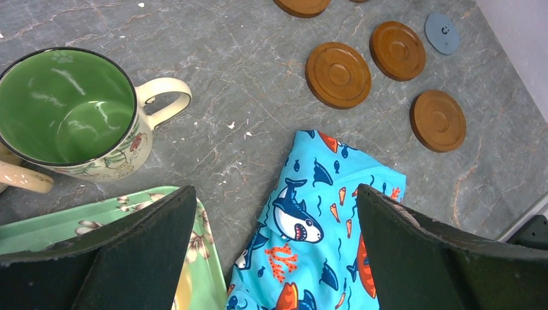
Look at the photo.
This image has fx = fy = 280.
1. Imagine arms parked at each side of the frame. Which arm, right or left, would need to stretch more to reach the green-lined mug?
right
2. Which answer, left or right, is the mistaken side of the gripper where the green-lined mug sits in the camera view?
right
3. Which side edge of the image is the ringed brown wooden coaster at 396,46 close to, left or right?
right
